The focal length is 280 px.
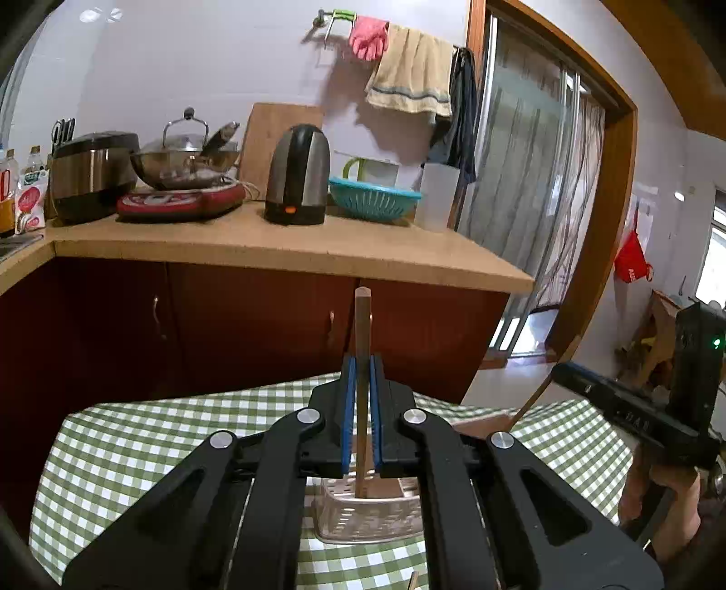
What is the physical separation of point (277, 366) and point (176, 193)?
454 millimetres

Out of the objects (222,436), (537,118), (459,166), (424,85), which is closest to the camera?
(222,436)

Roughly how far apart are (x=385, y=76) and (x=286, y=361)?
0.928 metres

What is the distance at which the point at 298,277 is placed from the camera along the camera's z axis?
1.580 ft

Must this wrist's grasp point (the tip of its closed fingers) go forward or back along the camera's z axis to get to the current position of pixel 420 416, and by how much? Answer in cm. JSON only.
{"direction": "back", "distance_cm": 5.5}

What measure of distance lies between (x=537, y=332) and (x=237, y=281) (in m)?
2.240

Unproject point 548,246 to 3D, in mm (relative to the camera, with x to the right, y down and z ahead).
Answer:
(1094, -275, 1371)

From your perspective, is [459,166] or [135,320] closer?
[135,320]

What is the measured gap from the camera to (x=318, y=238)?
1.764 feet

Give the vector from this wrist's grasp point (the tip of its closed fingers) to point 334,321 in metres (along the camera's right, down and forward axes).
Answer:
(-0.054, 0.020, 0.407)

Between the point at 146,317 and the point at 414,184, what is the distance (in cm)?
96.8

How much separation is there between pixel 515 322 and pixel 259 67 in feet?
6.271

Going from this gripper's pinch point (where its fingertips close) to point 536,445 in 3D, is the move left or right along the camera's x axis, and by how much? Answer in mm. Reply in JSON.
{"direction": "right", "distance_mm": 293}

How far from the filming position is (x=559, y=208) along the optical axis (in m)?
1.266

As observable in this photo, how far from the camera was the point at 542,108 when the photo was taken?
114.0 centimetres

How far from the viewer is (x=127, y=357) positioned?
47.6cm

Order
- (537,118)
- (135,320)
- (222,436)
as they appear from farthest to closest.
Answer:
(537,118), (135,320), (222,436)

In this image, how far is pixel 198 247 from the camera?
0.410 metres

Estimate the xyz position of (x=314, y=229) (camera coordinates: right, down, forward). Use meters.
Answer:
(-0.105, -0.137, 0.587)

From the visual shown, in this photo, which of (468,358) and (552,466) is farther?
(468,358)

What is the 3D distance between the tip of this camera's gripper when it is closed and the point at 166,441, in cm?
33.5

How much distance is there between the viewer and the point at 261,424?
35.0 centimetres

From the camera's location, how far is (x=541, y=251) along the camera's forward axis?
4.645 ft

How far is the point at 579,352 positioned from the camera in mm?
1692

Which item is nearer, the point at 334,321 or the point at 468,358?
the point at 334,321

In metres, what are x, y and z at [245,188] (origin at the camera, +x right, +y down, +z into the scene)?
(-0.356, -0.315, 0.752)

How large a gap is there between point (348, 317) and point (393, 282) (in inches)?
4.26
